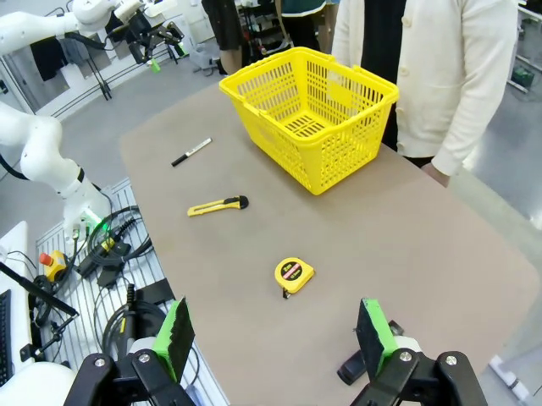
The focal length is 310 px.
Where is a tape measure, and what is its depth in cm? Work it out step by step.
Position in the image: (294, 272)
Opposite edges: (280, 285), (303, 262)
Apparent size = sqrt((303 - 280)^2 + (285 - 262)^2) = 33 px
Real size ≈ 5.7 cm
Depth = focal length * real size / apparent size = 310 * 5.7 / 33 = 53.5 cm
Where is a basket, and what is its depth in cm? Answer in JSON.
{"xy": [315, 112], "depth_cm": 81.9}
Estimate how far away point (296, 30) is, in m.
2.00
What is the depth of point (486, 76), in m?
0.47
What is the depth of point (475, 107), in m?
0.52
